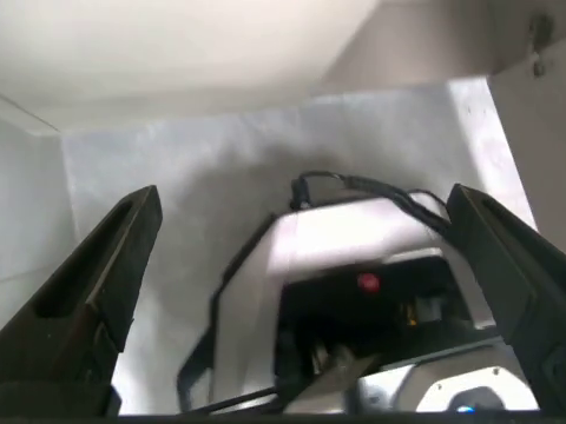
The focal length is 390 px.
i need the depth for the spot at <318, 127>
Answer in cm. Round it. 80 centimeters
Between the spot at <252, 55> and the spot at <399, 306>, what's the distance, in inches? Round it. 16 inches
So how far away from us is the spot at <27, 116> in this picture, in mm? 452 millimeters
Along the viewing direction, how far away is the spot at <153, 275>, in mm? 741 millimeters
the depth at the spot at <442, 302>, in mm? 602 millimeters
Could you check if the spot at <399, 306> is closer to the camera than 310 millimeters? No
